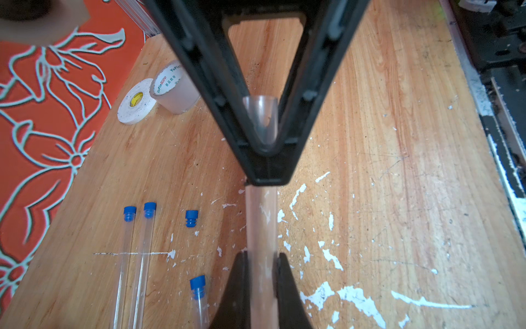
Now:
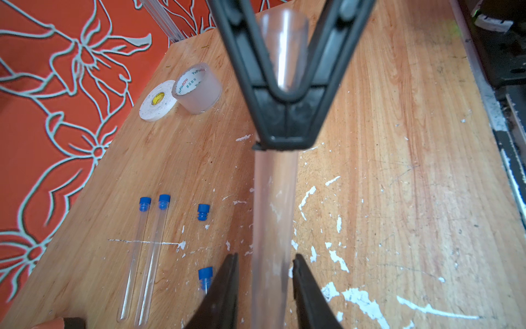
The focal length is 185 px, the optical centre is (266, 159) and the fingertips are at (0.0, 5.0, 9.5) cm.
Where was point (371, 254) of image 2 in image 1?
[364, 250]
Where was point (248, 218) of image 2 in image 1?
[239, 221]
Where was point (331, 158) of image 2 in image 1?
[320, 154]
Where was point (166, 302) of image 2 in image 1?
[159, 314]
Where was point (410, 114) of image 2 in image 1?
[398, 103]
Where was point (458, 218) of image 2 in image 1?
[448, 208]
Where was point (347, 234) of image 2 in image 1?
[339, 231]
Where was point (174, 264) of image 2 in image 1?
[164, 275]
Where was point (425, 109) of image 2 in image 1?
[412, 97]
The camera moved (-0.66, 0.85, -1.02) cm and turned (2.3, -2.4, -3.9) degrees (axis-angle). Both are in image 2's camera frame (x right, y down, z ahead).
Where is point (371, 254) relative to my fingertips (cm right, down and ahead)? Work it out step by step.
Same point in image 1: (364, 250)
Lens distortion: small
With the camera's turn undone = (364, 250) rotated by (-2.3, 2.4, 3.9) degrees = (369, 269)
Disparity in y = 269 - 254 = 15 px
Pixels from centre = 269 - 159 = 110 px
Depth = (focal length × move down - pixels from centre × move ahead) / disparity = (185 × 0.85 - 110 × (-1.02)) / 15 = (157.25 - (-112.2)) / 15 = 269.45 / 15 = 18.0 cm
Right of the camera ≈ 10.3 cm
Down from the camera ≈ 8.7 cm
From the fingertips = (right, down, depth) - fingertips = (10.3, 8.7, 18.0) - (0.0, 5.0, 9.5) = (10.3, 3.7, 8.5) cm
Between the fingers? no
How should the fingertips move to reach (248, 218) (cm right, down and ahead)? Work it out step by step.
Same point in image 1: (239, 221)
Lens distortion: small
With the camera's turn undone = (239, 221) rotated by (-2.3, 2.4, 3.9) degrees = (242, 227)
Disparity in y = 227 - 218 = 9 px, too small to triangulate
Estimated depth ≈ 23.9 cm
Right of the camera ≈ -2.3 cm
Down from the camera ≈ 7.2 cm
From the fingertips = (right, down, depth) - fingertips = (-2.3, 7.2, 23.9) - (0.0, 5.0, 9.5) = (-2.3, 2.2, 14.4) cm
Between the fingers? no
